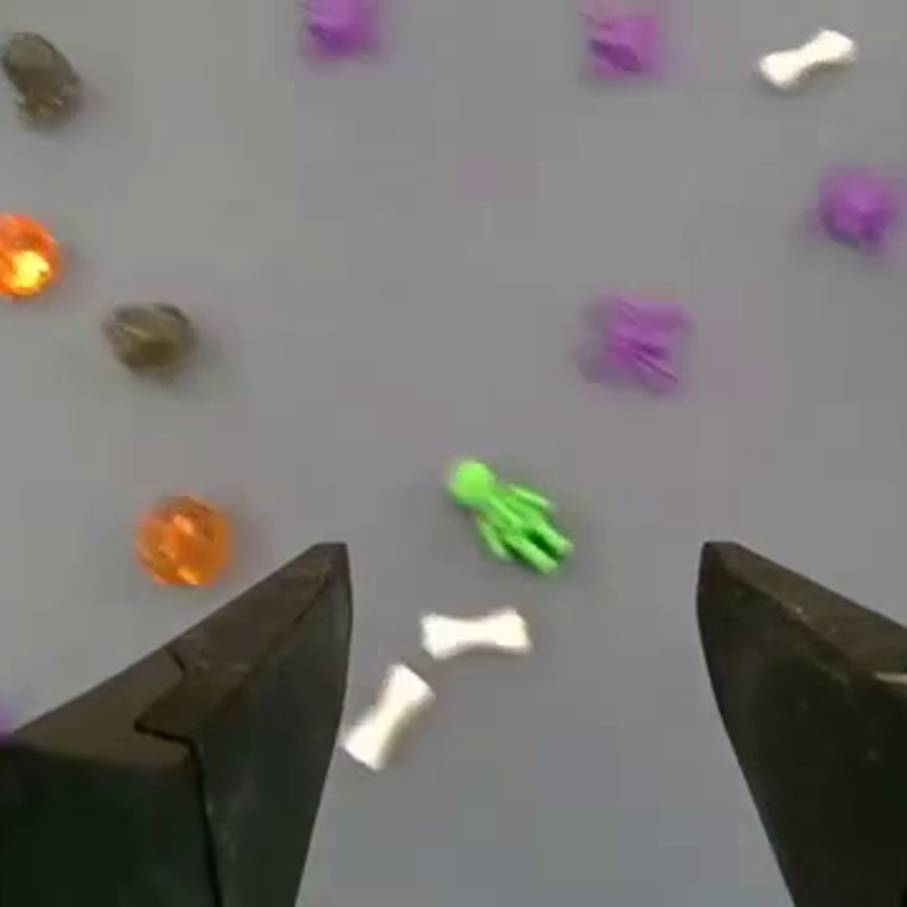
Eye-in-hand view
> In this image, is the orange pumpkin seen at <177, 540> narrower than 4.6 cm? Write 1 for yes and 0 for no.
1
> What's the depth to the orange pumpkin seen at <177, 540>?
0.21 m
